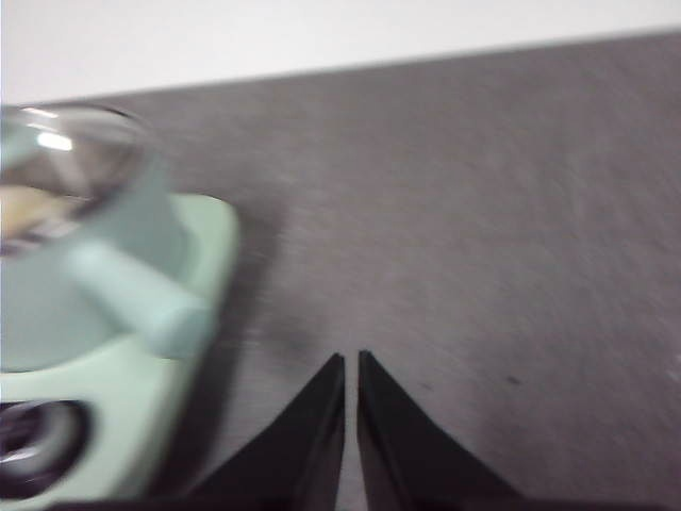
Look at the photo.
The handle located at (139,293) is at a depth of 219 millimetres.
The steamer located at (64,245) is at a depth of 240 millimetres.
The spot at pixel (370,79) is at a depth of 640 millimetres.
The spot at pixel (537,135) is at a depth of 486 millimetres.
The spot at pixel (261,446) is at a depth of 79 millimetres.
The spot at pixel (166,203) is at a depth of 303 millimetres.
